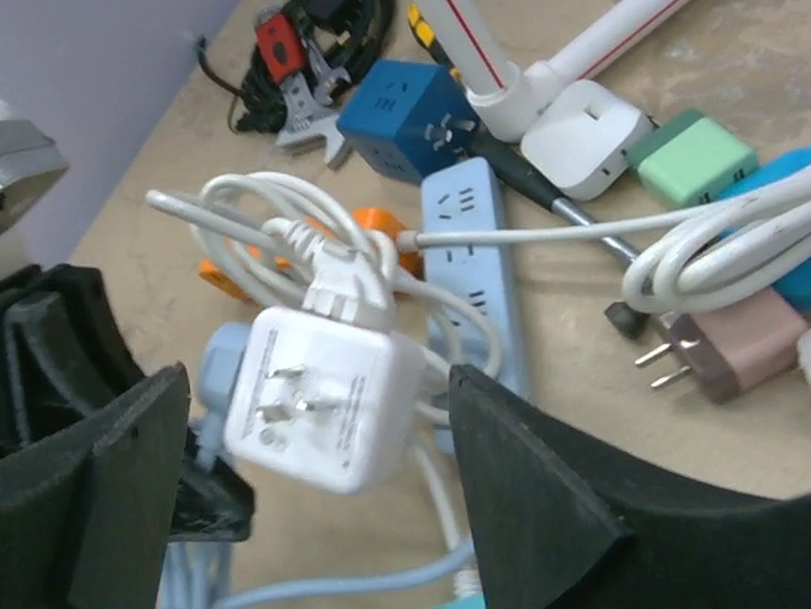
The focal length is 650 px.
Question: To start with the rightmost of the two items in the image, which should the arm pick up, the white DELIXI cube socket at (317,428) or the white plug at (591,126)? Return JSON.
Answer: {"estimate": "the white plug"}

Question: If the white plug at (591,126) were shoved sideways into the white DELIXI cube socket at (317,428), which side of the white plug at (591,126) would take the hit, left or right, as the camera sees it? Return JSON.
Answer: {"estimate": "left"}

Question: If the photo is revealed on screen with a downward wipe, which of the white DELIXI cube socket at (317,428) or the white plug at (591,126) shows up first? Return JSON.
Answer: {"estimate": "the white plug"}

